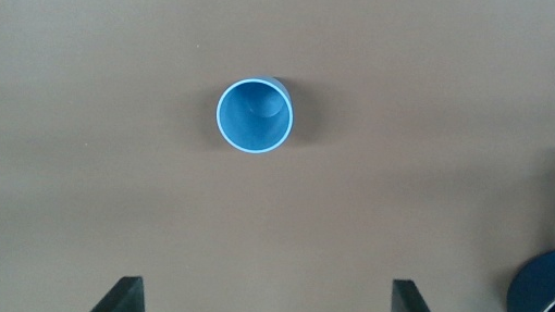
TCP approach offset of the blue cup at [255, 108] (mm) = 380
offset from gripper axis to the blue cup at [255, 108] (mm) = 42 left, 52 up
